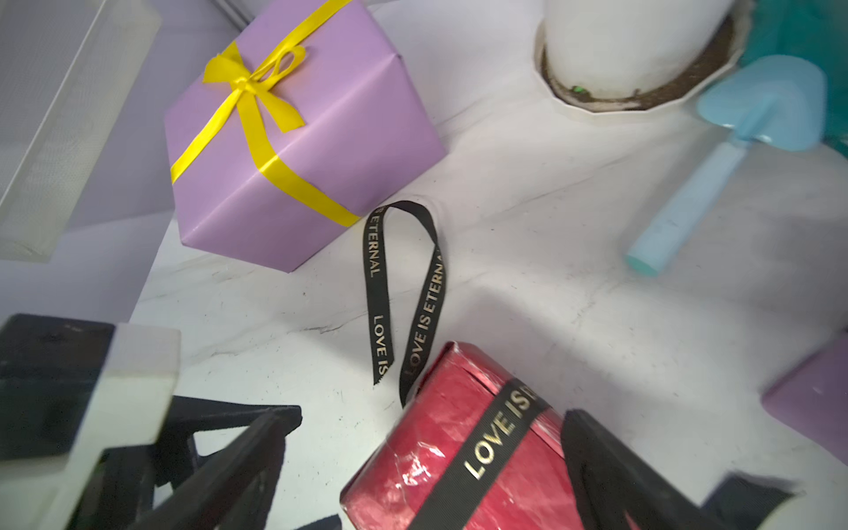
[request] Which side of the fingers is the blue trowel at (715, 173) on, and how far over? Report lengths in centimeters. Use signs: + is right.
[reply] 21.3
[request] In the wrist cam, what up/down offset separates the end effector's pointing axis from the blue trowel at (715, 173)? Report lengths in centimeters. Positive means down.
[reply] -4.4
[request] What's the approach distance from the fingertips to the blue trowel at (715, 173)? Report lengths in centimeters.
[reply] 15.6
